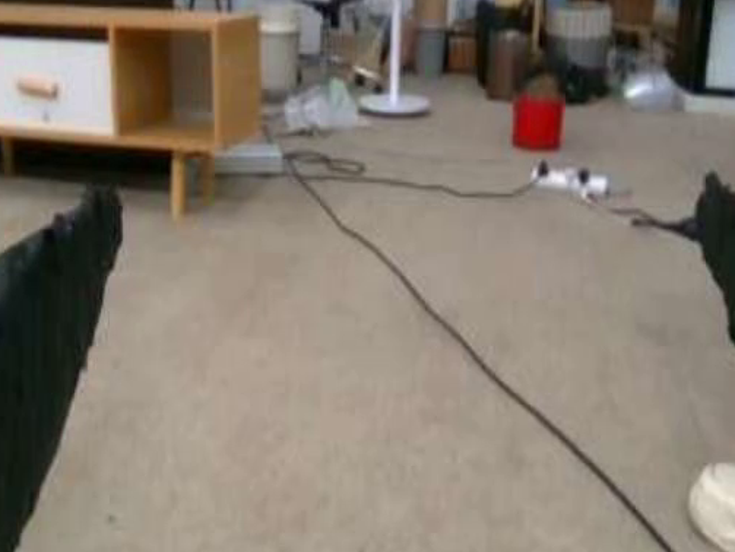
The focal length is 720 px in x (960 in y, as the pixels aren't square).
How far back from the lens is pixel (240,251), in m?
1.67 m
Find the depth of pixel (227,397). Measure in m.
1.12 m
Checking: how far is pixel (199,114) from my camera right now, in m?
2.03 m
